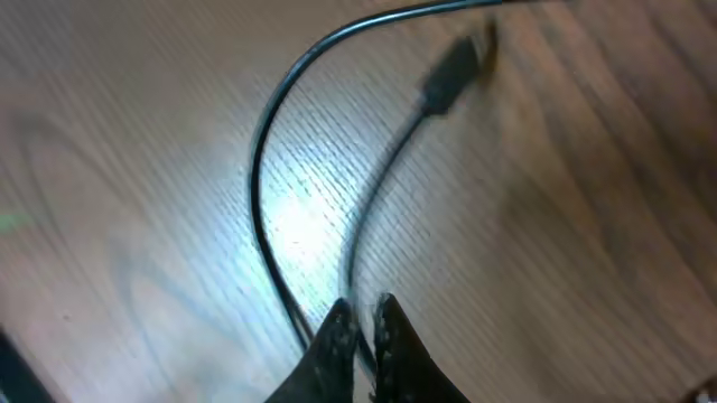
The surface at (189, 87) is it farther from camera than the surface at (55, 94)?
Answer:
no
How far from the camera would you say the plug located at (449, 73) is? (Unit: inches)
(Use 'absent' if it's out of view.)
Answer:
approx. 5.9 in
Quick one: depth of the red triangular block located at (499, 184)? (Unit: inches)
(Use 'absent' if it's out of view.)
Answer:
absent
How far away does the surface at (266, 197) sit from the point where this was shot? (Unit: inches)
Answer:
approx. 7.4 in
